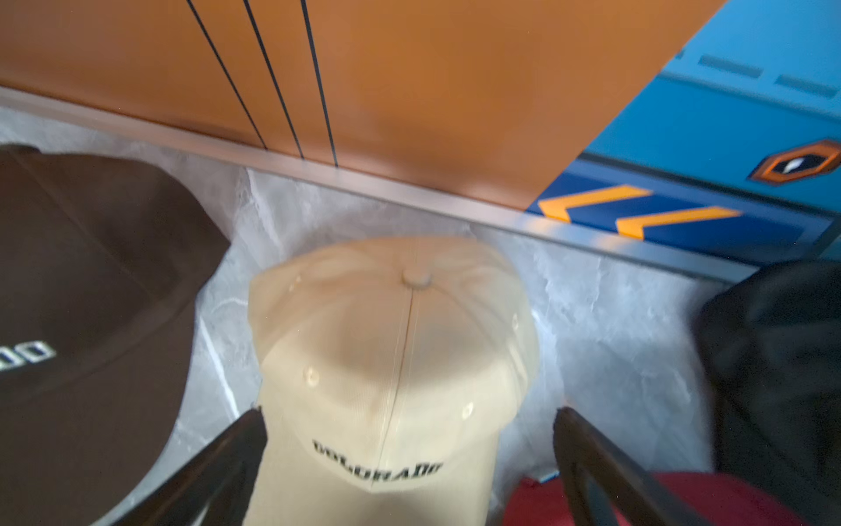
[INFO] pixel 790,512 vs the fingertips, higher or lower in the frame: lower
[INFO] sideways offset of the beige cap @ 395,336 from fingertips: left: 0.008 m
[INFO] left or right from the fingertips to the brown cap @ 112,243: left
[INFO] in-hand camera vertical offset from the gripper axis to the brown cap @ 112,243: up: 0.020 m
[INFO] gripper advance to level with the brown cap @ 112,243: 0.088 m
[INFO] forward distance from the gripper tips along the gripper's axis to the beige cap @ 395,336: 0.049 m
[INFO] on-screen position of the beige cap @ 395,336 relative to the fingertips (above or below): above
